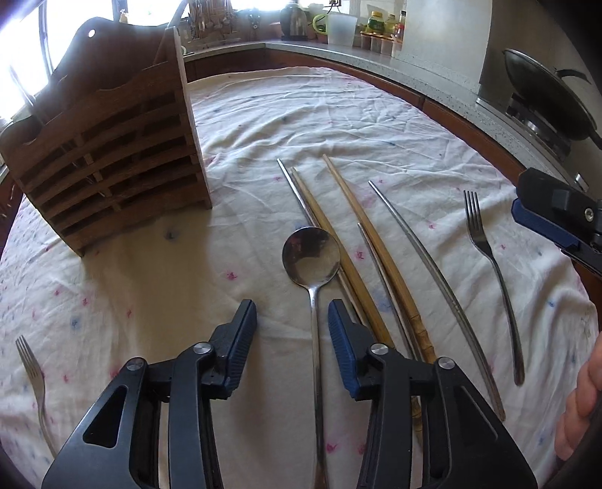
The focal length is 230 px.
At what distance from the camera does pixel [402, 319] appear?
(a) 3 centimeters (b) 1 centimeter (c) 12 centimeters (d) 6 centimeters

(c)

How far back from the lens is pixel [212, 249]?
(a) 32 centimeters (b) 69 centimeters (c) 15 centimeters

(c)

What's the camera depth reading for pixel [313, 105]?
(a) 30 centimeters (b) 65 centimeters

(a)

Which one is more in the foreground, pixel [443, 213] or pixel [472, 317]?
(a) pixel [443, 213] (b) pixel [472, 317]

(b)

Checking: how far is pixel [333, 264] from my camera right now?
(a) 13 centimeters (b) 3 centimeters (c) 7 centimeters

(a)

